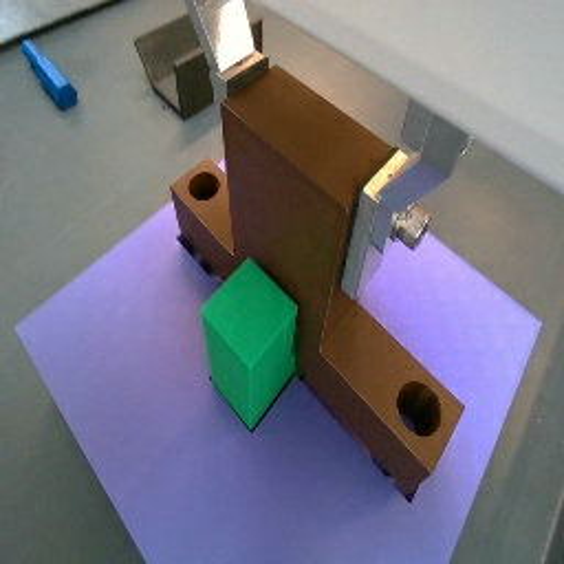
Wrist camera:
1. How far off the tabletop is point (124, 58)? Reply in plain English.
It's 0.0cm up.
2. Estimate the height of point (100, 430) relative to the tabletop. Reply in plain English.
It's 5.4cm up.
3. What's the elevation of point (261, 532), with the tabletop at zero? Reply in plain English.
Its height is 5.4cm.
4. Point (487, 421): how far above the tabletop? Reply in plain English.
It's 5.3cm up.
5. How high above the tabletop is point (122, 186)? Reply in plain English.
It's 0.0cm up.
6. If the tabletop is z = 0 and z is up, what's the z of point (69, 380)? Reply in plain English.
Its height is 5.4cm.
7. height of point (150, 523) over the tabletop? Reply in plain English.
It's 5.4cm up.
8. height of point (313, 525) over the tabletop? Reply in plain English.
Its height is 5.4cm.
